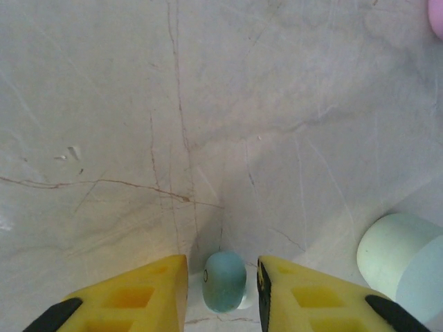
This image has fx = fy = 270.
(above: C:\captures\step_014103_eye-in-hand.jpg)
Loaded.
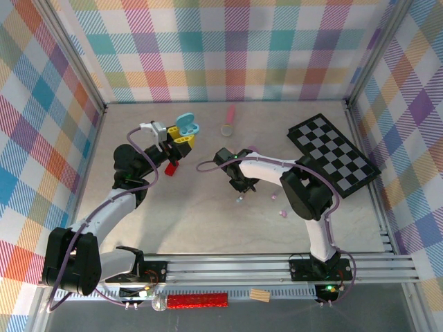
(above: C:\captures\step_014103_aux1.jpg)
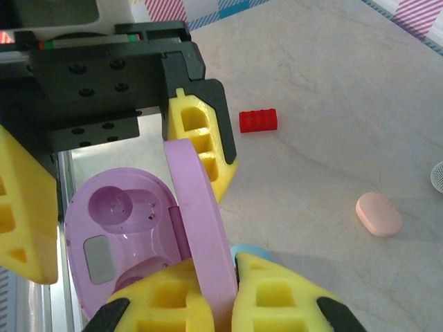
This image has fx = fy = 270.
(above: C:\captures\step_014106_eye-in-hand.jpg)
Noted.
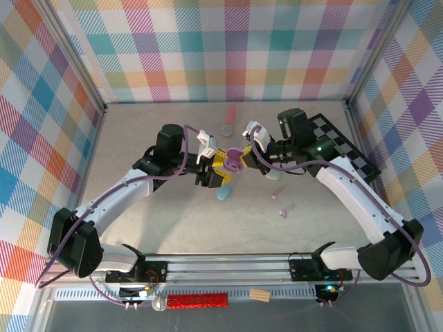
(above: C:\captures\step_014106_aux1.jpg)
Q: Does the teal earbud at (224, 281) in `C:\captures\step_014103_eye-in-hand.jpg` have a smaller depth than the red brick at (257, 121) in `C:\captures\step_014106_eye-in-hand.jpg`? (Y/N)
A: Y
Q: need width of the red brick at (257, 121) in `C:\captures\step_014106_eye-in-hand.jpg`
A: About 3.6 cm
